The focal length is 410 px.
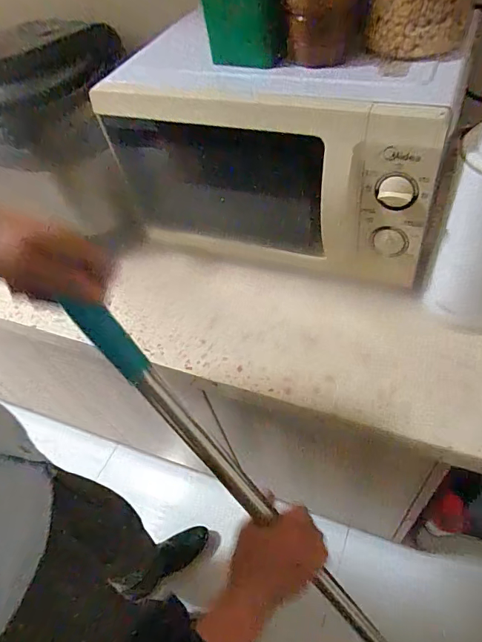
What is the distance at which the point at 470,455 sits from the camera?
455mm

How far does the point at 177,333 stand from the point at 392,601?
947mm

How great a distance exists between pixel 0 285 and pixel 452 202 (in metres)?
0.742

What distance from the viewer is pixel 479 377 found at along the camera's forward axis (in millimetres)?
513

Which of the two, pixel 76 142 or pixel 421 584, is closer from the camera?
pixel 76 142

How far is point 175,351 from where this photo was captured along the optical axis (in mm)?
620

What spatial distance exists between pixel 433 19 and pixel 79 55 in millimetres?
622

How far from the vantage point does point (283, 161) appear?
0.545 m

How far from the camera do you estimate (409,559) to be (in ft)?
3.365

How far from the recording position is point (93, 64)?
806 mm

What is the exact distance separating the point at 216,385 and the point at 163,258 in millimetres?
261

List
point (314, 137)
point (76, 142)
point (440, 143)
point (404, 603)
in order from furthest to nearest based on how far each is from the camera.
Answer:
point (404, 603) > point (76, 142) > point (314, 137) > point (440, 143)

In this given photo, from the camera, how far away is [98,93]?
0.570m

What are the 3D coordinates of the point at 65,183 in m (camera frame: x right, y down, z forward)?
(-0.272, -0.214, 0.709)

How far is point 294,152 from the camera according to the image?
519 millimetres

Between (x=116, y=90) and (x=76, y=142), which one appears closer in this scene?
(x=116, y=90)

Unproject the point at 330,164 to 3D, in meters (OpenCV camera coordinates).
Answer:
(0.109, -0.183, 0.494)

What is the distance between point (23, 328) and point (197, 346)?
12.50 inches

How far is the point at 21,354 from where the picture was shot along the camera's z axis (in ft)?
3.121

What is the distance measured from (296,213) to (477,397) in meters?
0.358

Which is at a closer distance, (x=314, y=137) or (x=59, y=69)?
(x=314, y=137)

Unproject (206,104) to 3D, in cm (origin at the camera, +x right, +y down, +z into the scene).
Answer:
(-3.7, -25.7, 52.4)

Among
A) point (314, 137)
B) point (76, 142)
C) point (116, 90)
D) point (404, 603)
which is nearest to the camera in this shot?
point (314, 137)
